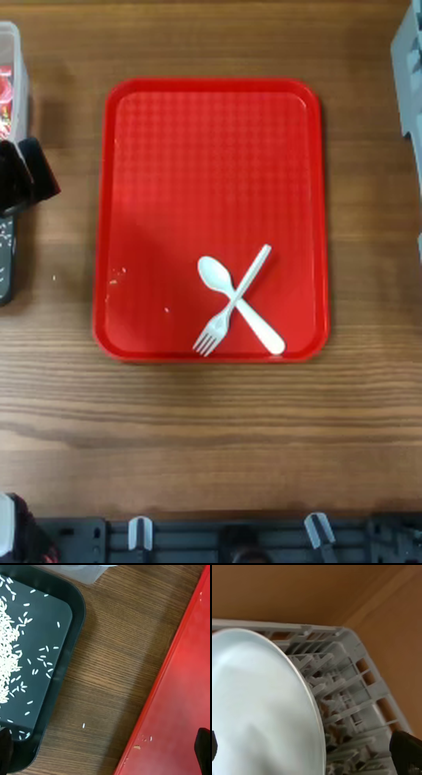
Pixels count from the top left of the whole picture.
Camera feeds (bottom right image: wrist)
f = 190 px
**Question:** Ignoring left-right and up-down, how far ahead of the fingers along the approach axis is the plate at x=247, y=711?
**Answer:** approximately 2.6 inches

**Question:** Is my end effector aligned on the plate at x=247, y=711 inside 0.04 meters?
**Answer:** nope

